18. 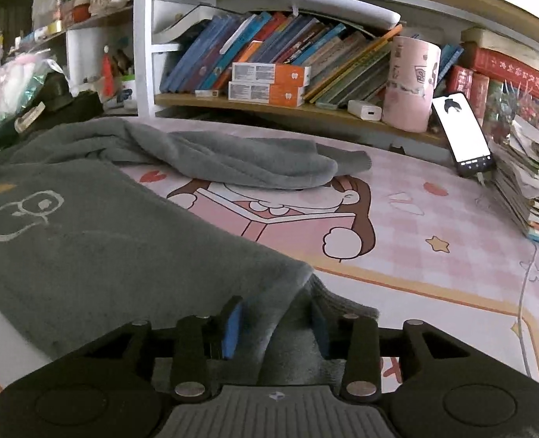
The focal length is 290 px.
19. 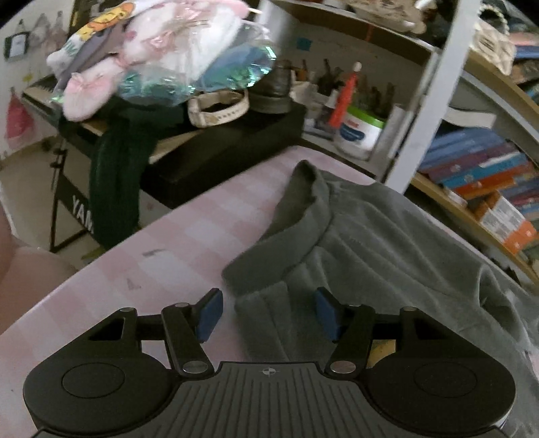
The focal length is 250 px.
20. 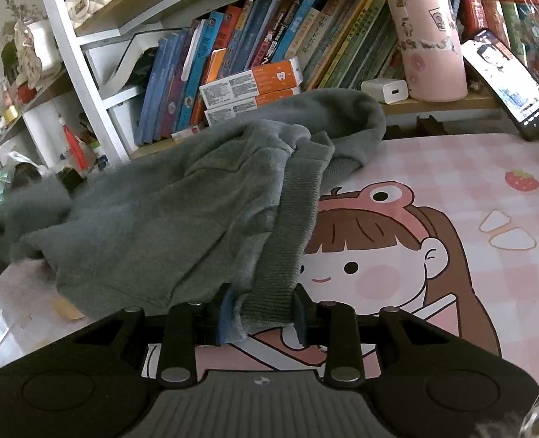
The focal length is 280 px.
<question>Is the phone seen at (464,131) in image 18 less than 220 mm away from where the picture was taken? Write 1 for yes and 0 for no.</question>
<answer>0</answer>
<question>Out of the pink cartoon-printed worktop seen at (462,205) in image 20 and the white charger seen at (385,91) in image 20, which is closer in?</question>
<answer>Closer: the pink cartoon-printed worktop</answer>
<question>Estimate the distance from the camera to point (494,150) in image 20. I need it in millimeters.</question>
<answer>I'd say 239 mm.</answer>
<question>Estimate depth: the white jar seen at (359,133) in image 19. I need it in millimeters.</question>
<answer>Close to 462 mm.</answer>
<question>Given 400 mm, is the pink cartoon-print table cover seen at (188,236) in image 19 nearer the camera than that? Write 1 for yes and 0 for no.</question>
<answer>1</answer>
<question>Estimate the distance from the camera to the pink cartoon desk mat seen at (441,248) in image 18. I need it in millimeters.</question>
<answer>The depth is 232 mm.</answer>
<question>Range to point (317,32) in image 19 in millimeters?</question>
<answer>About 566 mm.</answer>
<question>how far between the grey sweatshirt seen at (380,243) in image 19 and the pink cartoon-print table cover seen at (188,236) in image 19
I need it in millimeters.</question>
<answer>My estimate is 175 mm.</answer>
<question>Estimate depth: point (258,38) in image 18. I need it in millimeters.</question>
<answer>I'd estimate 520 mm.</answer>
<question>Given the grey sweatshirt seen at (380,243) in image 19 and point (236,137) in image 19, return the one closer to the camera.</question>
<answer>Looks like the grey sweatshirt seen at (380,243) in image 19.</answer>
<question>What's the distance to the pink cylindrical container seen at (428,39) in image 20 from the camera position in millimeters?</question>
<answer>Roughly 247 mm.</answer>
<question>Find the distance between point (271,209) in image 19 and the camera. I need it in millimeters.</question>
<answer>Around 264 mm.</answer>
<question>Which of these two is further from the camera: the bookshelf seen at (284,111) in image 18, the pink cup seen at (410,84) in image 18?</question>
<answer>The bookshelf is farther.</answer>
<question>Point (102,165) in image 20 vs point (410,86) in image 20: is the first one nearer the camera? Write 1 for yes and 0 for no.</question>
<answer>0</answer>
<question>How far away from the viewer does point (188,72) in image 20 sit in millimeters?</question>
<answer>Depth: 436 mm.</answer>
